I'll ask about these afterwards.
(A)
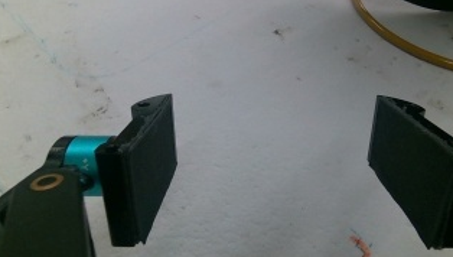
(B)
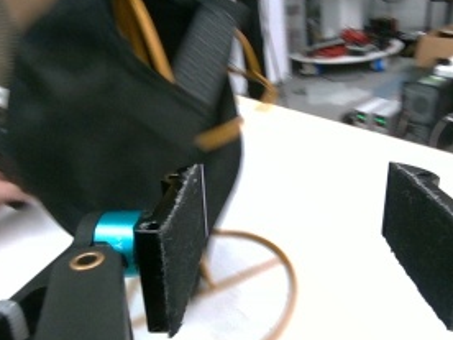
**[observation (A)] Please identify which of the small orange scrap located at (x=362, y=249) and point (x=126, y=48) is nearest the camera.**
the small orange scrap located at (x=362, y=249)

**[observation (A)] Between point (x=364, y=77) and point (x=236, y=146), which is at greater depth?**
point (x=364, y=77)

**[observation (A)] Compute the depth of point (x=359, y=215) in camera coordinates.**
0.136 meters

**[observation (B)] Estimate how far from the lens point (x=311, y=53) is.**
2.738 meters

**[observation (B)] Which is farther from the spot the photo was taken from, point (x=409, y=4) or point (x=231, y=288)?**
point (x=409, y=4)

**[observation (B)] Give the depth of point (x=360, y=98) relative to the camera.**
2.187 meters

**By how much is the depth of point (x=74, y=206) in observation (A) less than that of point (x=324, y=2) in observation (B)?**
2.836 meters

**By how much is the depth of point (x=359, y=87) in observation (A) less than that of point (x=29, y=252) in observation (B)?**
0.238 meters

